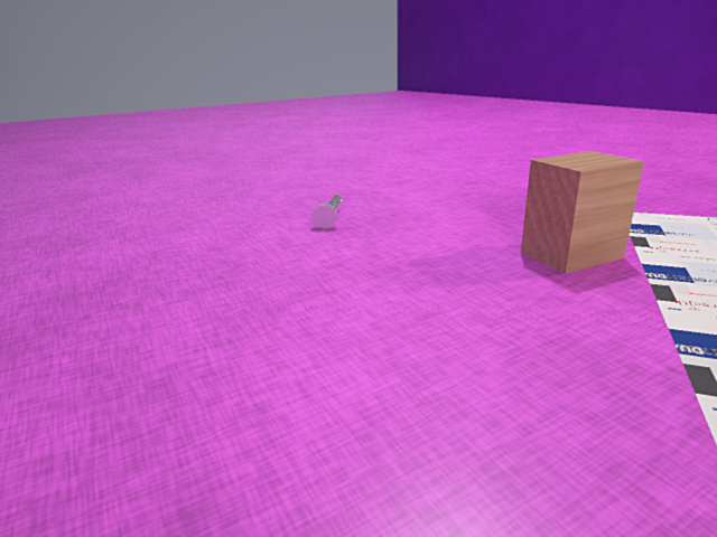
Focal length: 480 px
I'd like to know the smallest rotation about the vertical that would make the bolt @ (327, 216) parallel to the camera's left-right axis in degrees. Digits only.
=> 81
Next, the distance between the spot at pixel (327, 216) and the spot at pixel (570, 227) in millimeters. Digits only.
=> 171
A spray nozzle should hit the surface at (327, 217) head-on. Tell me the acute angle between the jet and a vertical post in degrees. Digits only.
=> 90
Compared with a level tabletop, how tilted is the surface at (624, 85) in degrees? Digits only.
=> 90
